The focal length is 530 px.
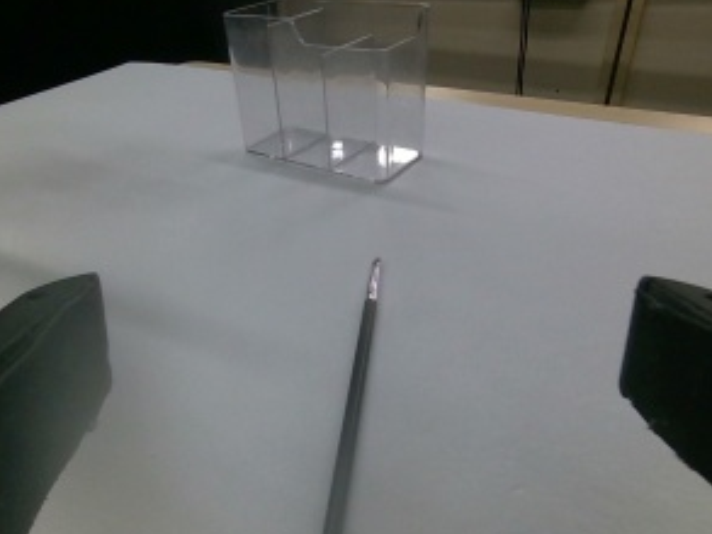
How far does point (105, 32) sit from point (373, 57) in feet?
3.151

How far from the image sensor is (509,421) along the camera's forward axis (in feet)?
0.628

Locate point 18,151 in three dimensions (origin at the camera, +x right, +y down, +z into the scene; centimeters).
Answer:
(-28.8, -9.9, 42.4)

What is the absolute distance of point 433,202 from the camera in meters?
0.322

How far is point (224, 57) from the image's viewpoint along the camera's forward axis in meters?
1.321

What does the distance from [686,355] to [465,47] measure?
1587 millimetres

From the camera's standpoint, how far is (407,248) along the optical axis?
0.282 metres

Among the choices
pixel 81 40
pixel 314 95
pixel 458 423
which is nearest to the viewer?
pixel 458 423

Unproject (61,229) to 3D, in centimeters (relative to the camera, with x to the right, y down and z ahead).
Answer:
(-18.4, -2.4, 31.4)

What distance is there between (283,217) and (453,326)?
131 mm

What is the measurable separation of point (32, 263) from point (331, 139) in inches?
7.71

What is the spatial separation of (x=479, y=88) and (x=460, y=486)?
5.043 feet

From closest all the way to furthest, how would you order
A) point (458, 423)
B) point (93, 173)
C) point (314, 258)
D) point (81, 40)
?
1. point (458, 423)
2. point (314, 258)
3. point (93, 173)
4. point (81, 40)

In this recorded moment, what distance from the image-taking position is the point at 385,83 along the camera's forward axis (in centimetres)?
30.8

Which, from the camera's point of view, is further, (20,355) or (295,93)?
(295,93)

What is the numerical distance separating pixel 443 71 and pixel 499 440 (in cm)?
154.4

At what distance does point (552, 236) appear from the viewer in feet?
0.943

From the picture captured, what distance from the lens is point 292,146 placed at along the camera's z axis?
369mm

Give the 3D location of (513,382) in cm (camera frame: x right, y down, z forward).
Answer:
(5.9, 4.4, 20.6)

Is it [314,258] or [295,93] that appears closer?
[314,258]

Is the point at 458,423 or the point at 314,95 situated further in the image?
the point at 314,95

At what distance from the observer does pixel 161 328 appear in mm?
236

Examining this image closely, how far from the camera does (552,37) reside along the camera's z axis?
4.616 ft
